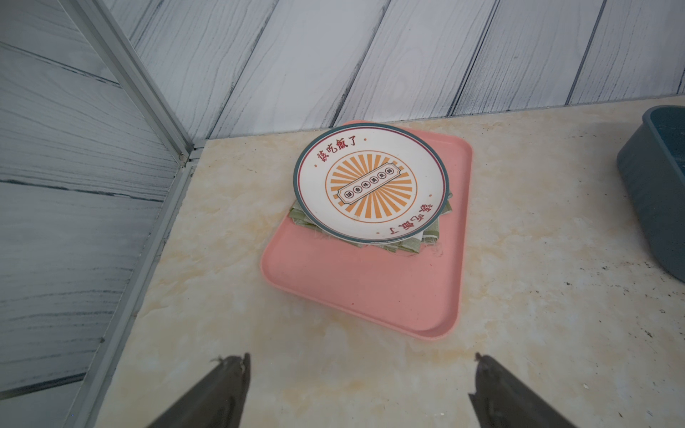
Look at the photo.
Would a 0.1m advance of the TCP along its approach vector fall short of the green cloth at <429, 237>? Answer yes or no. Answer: Yes.
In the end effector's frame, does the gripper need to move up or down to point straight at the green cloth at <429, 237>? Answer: It's down in the gripper's frame.
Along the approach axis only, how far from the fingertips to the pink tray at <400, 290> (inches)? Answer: The pink tray at <400, 290>: 5.4in.
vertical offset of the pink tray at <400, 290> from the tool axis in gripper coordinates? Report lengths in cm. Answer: It's 8.6cm down.
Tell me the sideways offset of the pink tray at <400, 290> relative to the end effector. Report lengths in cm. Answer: 5.4cm to the right.
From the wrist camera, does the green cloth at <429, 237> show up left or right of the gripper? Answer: Right, as far as I can tell.
